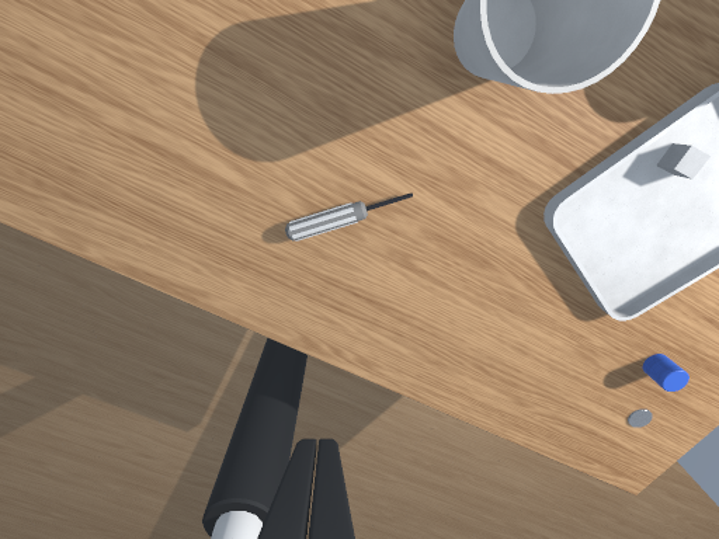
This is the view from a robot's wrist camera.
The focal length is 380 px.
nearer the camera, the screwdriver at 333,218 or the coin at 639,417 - the screwdriver
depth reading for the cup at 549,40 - 0.262 metres
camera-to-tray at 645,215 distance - 0.336 metres
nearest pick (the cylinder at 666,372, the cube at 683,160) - the cube
